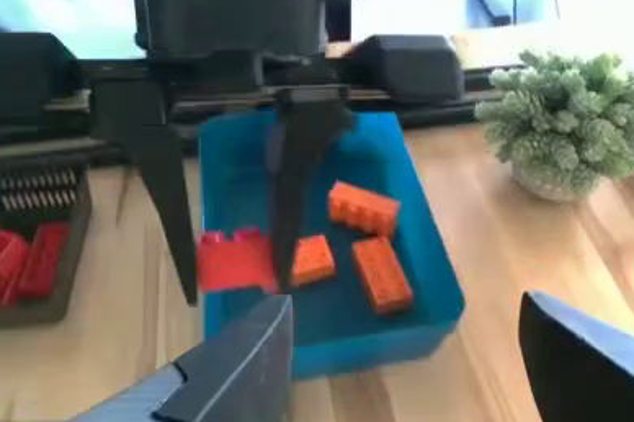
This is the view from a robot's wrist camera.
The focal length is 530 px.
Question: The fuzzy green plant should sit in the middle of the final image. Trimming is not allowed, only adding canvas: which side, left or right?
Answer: right

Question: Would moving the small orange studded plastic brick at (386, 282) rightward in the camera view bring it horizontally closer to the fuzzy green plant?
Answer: yes

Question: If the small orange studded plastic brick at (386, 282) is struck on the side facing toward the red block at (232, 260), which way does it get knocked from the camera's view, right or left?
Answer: right

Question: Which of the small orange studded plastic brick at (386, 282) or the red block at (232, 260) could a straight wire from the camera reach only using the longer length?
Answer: the small orange studded plastic brick

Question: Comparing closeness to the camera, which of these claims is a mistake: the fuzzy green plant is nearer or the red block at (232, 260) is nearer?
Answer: the fuzzy green plant is nearer

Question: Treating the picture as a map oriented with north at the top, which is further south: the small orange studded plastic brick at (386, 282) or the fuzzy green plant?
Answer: the small orange studded plastic brick

